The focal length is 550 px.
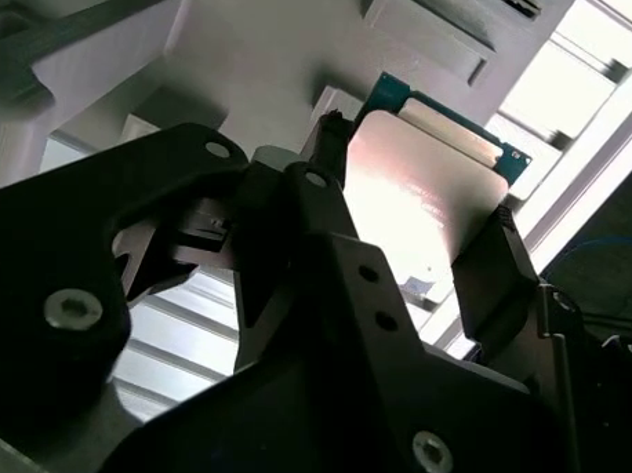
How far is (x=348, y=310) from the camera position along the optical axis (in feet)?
0.264

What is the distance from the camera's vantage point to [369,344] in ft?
0.247

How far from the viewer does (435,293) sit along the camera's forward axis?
12.35 inches

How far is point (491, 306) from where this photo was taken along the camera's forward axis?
128mm

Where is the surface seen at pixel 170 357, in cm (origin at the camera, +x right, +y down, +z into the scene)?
(-8.4, 7.1, 32.9)

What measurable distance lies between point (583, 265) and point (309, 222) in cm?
130.5

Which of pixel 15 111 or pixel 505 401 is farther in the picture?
pixel 15 111

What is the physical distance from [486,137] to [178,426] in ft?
0.377

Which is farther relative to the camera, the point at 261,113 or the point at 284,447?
the point at 261,113

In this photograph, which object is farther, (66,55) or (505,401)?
(66,55)

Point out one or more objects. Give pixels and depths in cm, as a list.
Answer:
- cpu (428, 181): 14.4 cm

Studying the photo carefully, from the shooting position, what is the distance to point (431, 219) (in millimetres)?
147

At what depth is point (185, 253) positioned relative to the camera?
11.4 cm

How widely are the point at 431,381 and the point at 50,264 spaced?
2.11 inches

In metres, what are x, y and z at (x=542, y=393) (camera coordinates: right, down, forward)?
(0.038, 0.027, 0.090)

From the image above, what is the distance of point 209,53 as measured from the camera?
245 millimetres

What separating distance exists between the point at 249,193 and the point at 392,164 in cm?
4.5

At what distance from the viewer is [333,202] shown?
0.363ft
